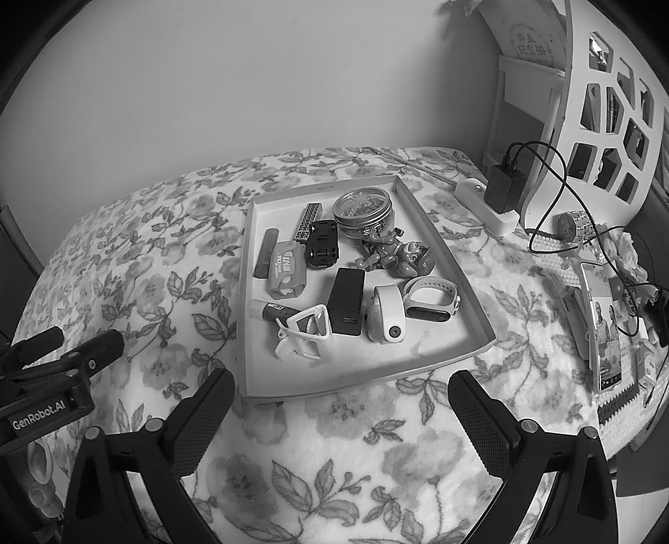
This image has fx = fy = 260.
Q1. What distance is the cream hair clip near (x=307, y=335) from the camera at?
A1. It's 19.1 centimeters away.

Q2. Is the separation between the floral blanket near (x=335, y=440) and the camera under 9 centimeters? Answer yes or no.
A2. no

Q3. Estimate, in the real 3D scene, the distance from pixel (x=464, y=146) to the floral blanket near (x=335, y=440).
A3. I get 66.1 centimeters.

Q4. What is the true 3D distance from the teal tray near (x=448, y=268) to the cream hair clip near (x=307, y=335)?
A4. I'd say 17.9 centimeters.

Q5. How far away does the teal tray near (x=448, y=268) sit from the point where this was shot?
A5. About 27.3 centimeters from the camera.

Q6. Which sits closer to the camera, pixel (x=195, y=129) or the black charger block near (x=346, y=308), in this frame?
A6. The black charger block near (x=346, y=308) sits closer.

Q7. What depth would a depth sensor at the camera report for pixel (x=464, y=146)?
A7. Roughly 50.7 centimeters from the viewpoint.

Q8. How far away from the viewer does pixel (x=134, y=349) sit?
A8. The depth is 24.4 centimeters.

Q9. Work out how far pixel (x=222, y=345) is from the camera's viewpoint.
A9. Roughly 24.6 centimeters from the viewpoint.

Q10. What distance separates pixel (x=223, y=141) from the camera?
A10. Roughly 48.3 centimeters from the viewpoint.

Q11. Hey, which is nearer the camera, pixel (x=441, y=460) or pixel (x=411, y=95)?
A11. Pixel (x=441, y=460), I think.

